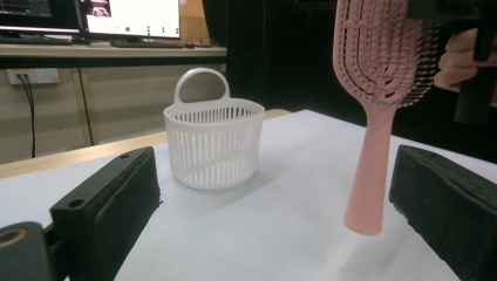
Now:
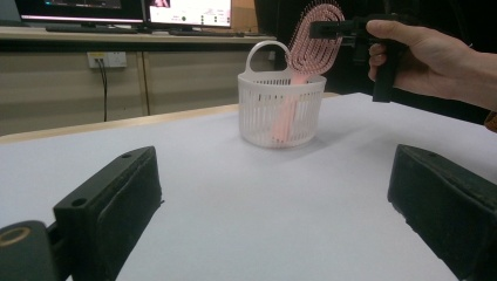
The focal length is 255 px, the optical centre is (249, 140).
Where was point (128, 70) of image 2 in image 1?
[61, 86]
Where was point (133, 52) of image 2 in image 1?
[66, 67]
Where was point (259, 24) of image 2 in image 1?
[210, 34]
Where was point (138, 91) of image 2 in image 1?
[76, 109]
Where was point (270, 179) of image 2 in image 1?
[202, 235]
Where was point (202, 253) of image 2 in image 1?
out of view
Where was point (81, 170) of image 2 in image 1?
out of view
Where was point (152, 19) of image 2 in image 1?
[91, 29]
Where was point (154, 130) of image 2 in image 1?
[66, 175]
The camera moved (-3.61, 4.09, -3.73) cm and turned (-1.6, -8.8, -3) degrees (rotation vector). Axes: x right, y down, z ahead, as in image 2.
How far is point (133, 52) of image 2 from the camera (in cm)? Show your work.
In image 1: (66, 67)
Lens distortion: small
Corrected for the turn = (66, 67) rotated by (1.6, 8.8, 3) degrees = (122, 58)
Shift in x = 122 − 133 = -11 px
Pixels from centre = 122 − 249 = -127 px
Depth = (focal length × move right − pixels from centre × move ahead) / shift = (255 × (-3.61) − (-127) × (-3.73)) / (-11) = (-920.55 − 473.71) / (-11) = -1394.26 / (-11) = 126.8 cm
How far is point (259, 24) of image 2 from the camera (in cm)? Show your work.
In image 1: (210, 34)
Lens distortion: small
Corrected for the turn = (210, 34) rotated by (1.6, 8.8, 3) degrees = (255, 26)
Shift in x = 255 − 259 = -4 px, too small to triangulate
Depth ≈ 215.8 cm
